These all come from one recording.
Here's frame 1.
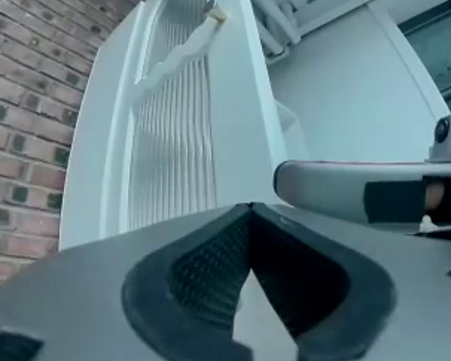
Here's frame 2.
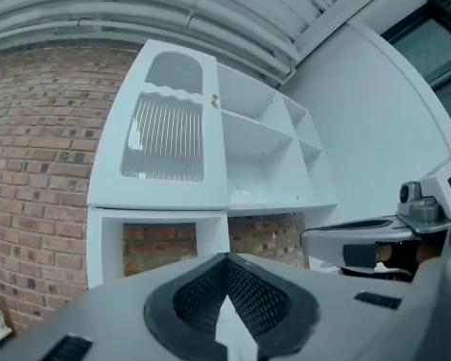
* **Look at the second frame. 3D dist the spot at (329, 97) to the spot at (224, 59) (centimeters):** 95.4
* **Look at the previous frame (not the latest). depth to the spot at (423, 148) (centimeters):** 99.2
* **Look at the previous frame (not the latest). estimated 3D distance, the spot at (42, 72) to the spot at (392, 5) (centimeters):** 205.2
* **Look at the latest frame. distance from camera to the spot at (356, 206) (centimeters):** 78.5
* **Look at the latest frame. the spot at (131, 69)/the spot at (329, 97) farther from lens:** spot at (329, 97)
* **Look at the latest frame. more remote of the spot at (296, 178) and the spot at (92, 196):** spot at (296, 178)
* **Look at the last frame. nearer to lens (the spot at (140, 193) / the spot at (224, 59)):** spot at (140, 193)
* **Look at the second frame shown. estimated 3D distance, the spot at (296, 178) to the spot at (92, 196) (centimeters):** 68.0
